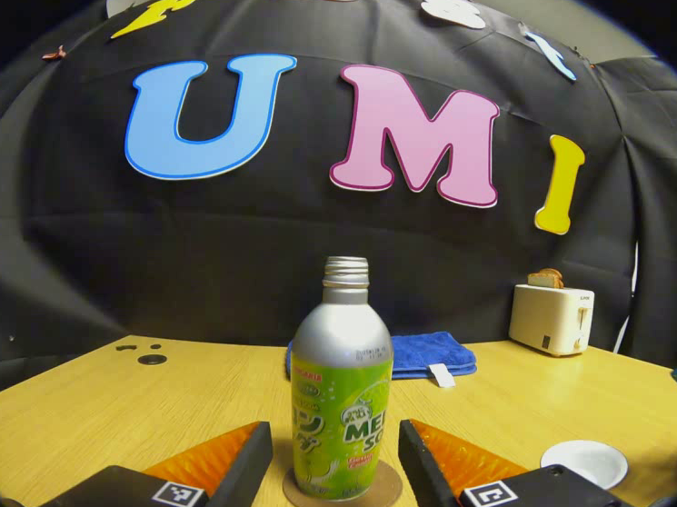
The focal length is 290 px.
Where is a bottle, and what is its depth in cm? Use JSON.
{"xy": [342, 343], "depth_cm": 13.8}
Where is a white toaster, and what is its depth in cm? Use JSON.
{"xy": [552, 312], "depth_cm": 48.6}
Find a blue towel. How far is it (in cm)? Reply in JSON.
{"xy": [423, 351], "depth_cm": 47.6}
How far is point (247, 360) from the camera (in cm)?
46.1
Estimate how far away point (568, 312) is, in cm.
45.4
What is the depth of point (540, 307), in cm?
52.1
